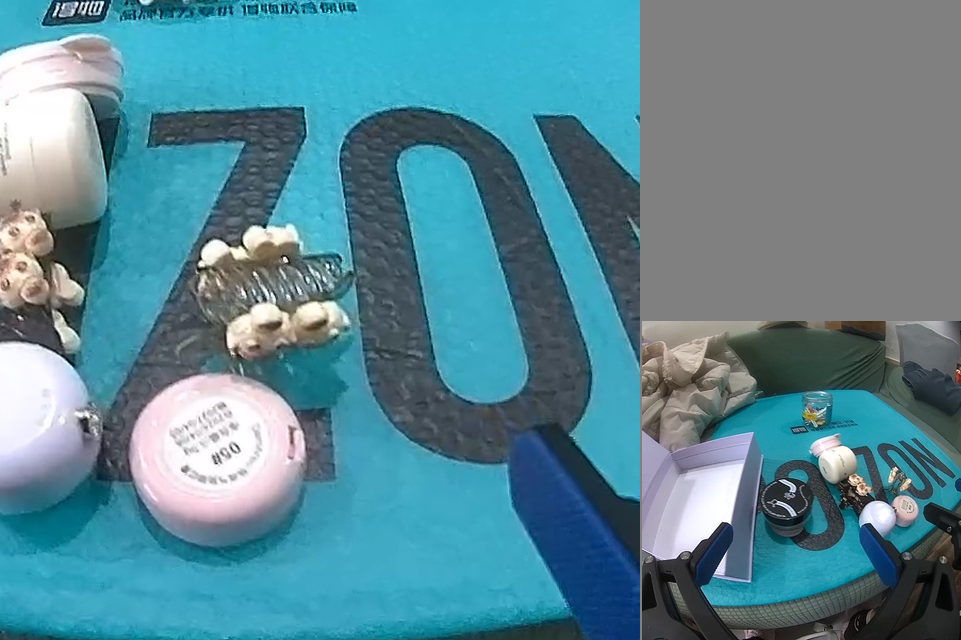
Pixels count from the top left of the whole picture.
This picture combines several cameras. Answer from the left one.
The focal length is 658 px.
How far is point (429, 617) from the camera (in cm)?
15.2
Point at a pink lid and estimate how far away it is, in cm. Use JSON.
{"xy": [58, 63], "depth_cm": 24.8}
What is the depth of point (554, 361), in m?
0.205
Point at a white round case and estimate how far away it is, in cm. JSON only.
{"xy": [18, 426], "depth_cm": 16.3}
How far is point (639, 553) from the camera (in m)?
0.067
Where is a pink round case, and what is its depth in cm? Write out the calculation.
Position in the image: (221, 441)
Opposite edges: (128, 461), (306, 461)
Size in the image = 306 - 128 = 178 px
Real size ~ 4.9 cm
Depth = focal length * real size / size in the image = 658 * 4.9 / 178 = 18.1 cm
